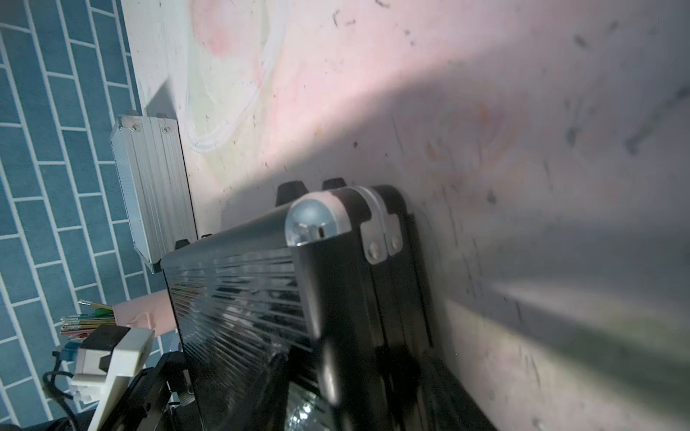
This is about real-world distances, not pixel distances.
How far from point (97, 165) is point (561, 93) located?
73.3 cm

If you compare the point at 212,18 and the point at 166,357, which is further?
the point at 166,357

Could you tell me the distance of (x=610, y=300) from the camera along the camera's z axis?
0.249 ft

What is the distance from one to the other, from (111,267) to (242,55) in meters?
0.620

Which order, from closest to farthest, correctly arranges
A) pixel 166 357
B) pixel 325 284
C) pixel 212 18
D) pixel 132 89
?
pixel 325 284, pixel 212 18, pixel 166 357, pixel 132 89

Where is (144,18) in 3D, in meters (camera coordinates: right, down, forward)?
(-0.309, -0.289, 0.374)

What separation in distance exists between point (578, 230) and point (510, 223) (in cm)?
1.8

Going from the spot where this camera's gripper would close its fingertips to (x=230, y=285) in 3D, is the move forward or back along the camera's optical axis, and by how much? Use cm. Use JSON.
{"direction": "forward", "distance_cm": 3.6}

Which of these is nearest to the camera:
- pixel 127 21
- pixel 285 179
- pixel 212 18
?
pixel 285 179

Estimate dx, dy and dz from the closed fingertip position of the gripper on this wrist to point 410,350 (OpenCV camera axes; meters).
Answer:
(0.020, -0.004, -0.003)

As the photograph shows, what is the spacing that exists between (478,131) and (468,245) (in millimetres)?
43

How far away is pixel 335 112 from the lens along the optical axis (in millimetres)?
141

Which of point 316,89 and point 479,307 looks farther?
point 316,89

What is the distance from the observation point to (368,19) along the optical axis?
117 mm

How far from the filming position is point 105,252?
1.787 ft

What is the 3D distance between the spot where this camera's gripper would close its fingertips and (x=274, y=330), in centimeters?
3.6

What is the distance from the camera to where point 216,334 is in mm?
168

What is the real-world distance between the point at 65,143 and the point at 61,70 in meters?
0.124

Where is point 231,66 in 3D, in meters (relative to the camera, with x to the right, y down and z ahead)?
(-0.101, -0.127, 0.217)

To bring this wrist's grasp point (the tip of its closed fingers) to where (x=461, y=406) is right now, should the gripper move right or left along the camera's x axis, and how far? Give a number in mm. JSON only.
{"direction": "right", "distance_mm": 27}

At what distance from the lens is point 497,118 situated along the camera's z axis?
0.088 metres

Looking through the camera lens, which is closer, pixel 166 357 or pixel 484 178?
pixel 484 178

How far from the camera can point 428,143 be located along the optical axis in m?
0.107

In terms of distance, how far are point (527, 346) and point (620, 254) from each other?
4.4 cm

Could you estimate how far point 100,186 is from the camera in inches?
20.36

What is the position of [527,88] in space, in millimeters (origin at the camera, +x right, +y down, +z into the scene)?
(61, -41, 81)

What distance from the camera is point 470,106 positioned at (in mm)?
93
